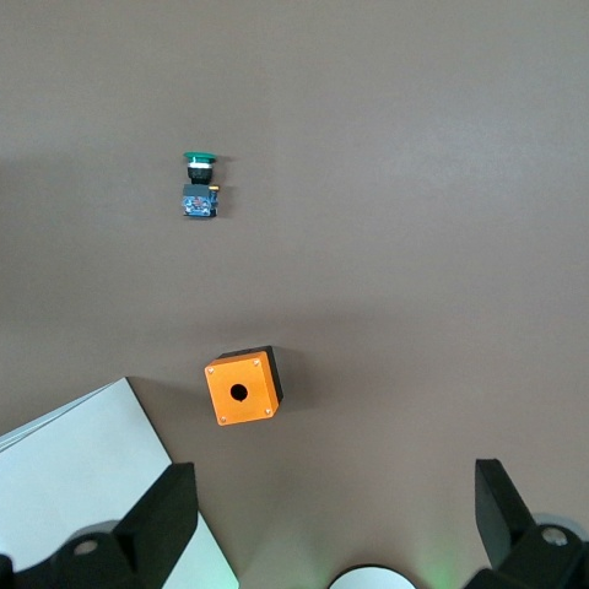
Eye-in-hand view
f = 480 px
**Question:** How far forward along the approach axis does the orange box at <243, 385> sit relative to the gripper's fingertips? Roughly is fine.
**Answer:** 41 centimetres forward.

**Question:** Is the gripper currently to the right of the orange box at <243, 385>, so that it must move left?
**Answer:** yes

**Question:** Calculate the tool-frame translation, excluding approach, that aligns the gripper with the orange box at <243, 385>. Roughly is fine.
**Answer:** 14 centimetres left, 10 centimetres down.

